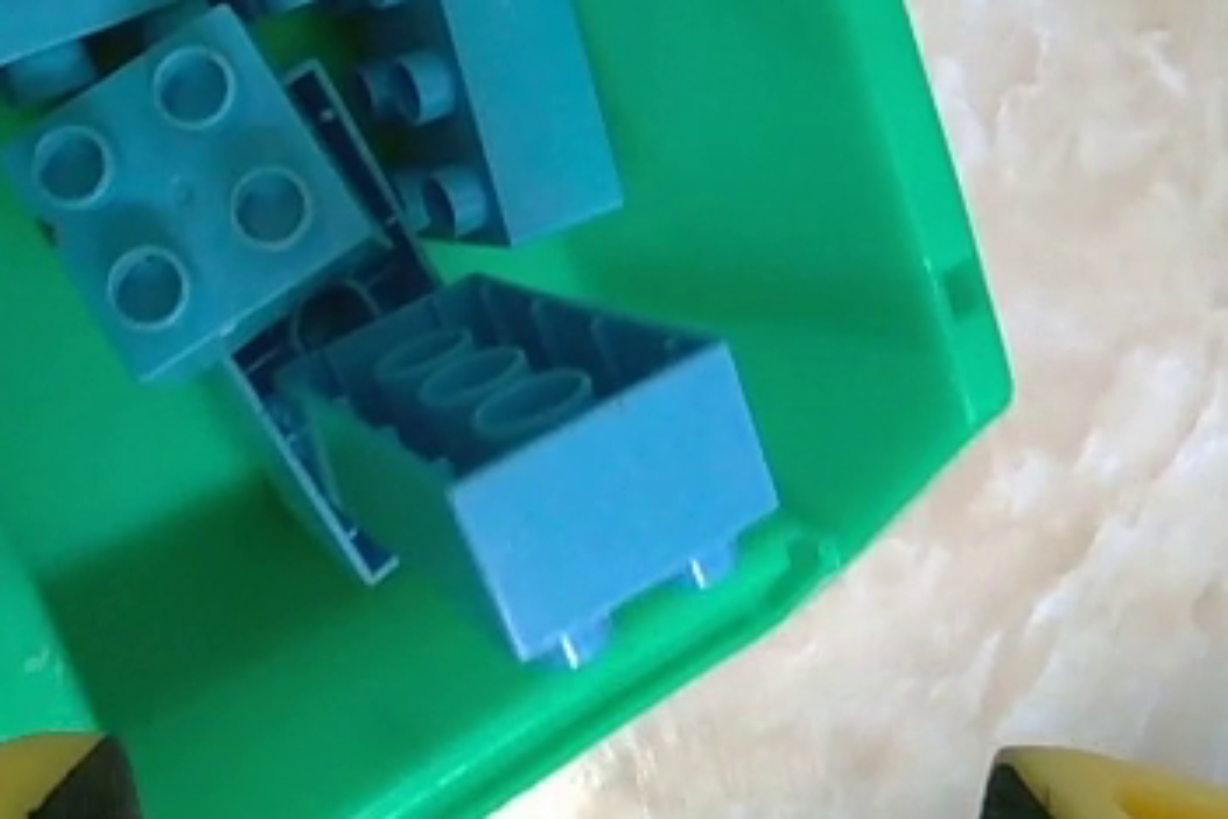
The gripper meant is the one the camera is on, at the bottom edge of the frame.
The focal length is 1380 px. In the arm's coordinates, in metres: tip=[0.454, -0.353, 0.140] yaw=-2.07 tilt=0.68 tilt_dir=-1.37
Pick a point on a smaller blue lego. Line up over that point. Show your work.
Smaller blue lego: pixel (197, 208)
Going straight down, the gripper lands at: (126, 524)
Offset right in the image ≈ -0.003 m
Offset up in the image ≈ 0.043 m
Image right, in the arm's axes = (cos(yaw), sin(yaw)) = (cos(-2.07), sin(-2.07)) = (-0.479, -0.878)
Image up, in the arm's axes = (-sin(yaw), cos(yaw)) = (0.878, -0.479)
Move = offset right * image right + offset up * image up = -0.003 * (-0.479, -0.878) + 0.043 * (0.878, -0.479) = (0.039, -0.018) m
Goal = tip + move = (0.454, -0.353) + (0.039, -0.018) = (0.493, -0.371) m
Distance to move = sqrt(0.039^2 + (-0.018)^2) = 0.043 m
Lined up to begin with (within 0.02 m)? 0.043 >= 0.02, so no
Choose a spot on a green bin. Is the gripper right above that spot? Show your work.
Green bin: pixel (82, 547)
Going straight down, the gripper lands at: (126, 524)
Offset right in the image ≈ -0.007 m
Offset up in the image ≈ -0.002 m
Image right, in the arm's axes = (cos(yaw), sin(yaw)) = (cos(-2.07), sin(-2.07)) = (-0.479, -0.878)
Image up, in the arm's axes = (-sin(yaw), cos(yaw)) = (0.878, -0.479)
Move = offset right * image right + offset up * image up = -0.007 * (-0.479, -0.878) + (-0.002) * (0.878, -0.479) = (0.002, 0.007) m
Goal = tip + move = (0.454, -0.353) + (0.002, 0.007) = (0.456, -0.346) m
Distance to move = sqrt(0.002^2 + 0.007^2) = 0.007 m
Lined up (within 0.02 m)? 0.007 < 0.02, so yes
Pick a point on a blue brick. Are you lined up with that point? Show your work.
Blue brick: pixel (470, 33)
Going straight down, the gripper lands at: (126, 524)
Offset right in the image ≈ 0.037 m
Offset up in the image ≈ 0.067 m
Image right, in the arm's axes = (cos(yaw), sin(yaw)) = (cos(-2.07), sin(-2.07)) = (-0.479, -0.878)
Image up, in the arm's axes = (-sin(yaw), cos(yaw)) = (0.878, -0.479)
Move = offset right * image right + offset up * image up = 0.037 * (-0.479, -0.878) + 0.067 * (0.878, -0.479) = (0.041, -0.065) m
Goal = tip + move = (0.454, -0.353) + (0.041, -0.065) = (0.495, -0.418) m
Distance to move = sqrt(0.041^2 + (-0.065)^2) = 0.077 m
Lined up (within 0.02 m)? 0.077 >= 0.02, so no
